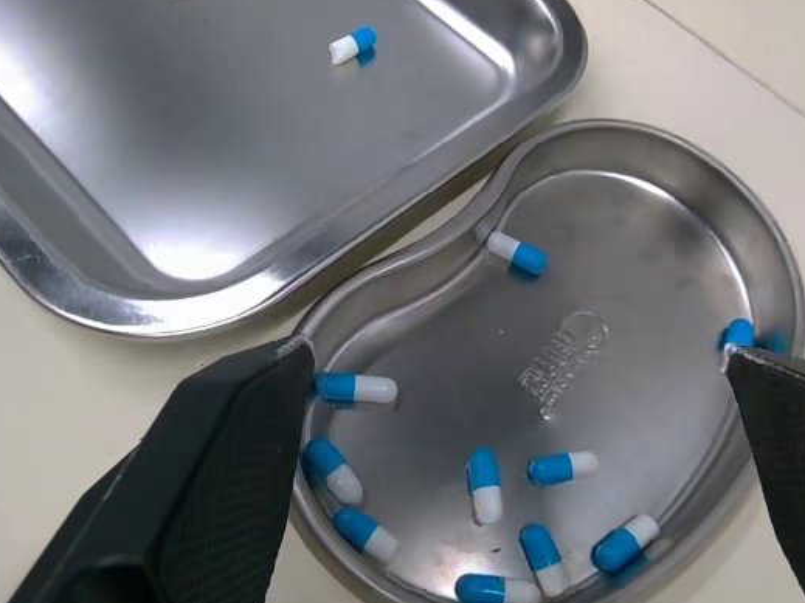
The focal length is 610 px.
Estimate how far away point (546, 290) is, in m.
0.202
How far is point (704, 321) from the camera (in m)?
0.207
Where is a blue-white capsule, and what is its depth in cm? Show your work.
Pixel: (523, 254)
Opposite edges: (488, 239), (545, 267)
Span in pixels = √((545 − 488)² + (267 − 239)²) = 64 px
Real span ≈ 2.1 cm
Distance from the camera = focal length × real span ÷ span in pixels = 610 × 2.1 ÷ 64 = 20.0 cm
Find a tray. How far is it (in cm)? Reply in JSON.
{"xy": [664, 250], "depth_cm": 21.7}
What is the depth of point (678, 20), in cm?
28.5
